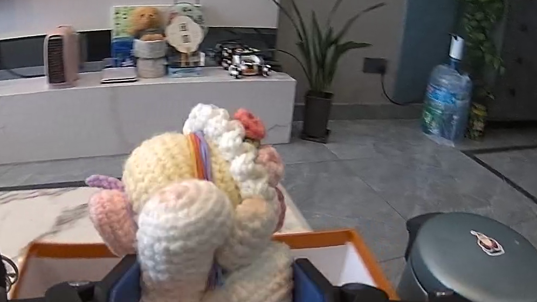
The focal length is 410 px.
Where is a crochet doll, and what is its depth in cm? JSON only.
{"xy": [210, 233], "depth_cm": 10.8}
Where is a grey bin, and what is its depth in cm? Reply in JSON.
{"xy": [479, 270], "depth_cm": 47.0}
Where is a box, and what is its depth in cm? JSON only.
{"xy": [64, 246], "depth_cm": 32.0}
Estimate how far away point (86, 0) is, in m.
1.574
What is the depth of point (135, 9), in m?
1.605
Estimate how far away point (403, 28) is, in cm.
200.9
